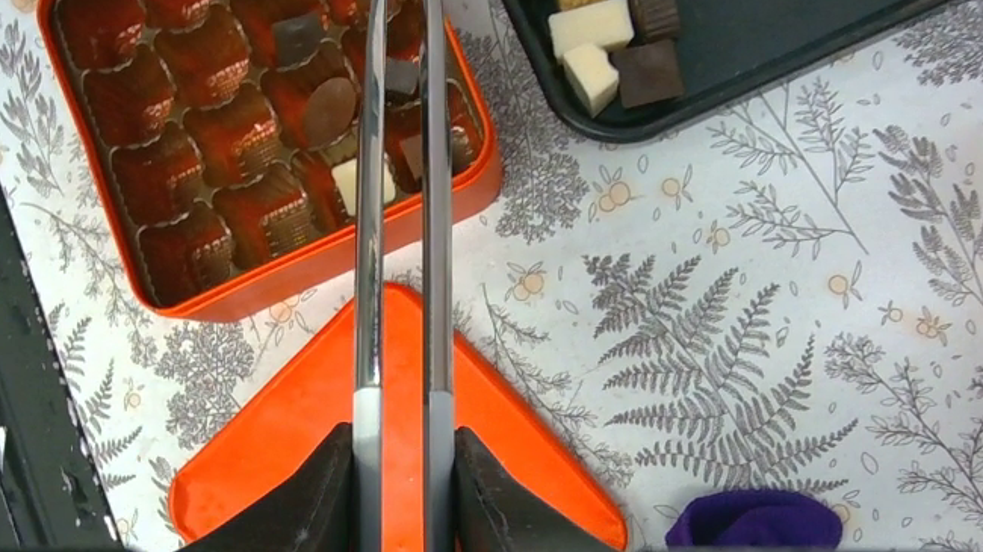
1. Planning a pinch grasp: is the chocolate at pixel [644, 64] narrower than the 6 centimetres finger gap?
yep
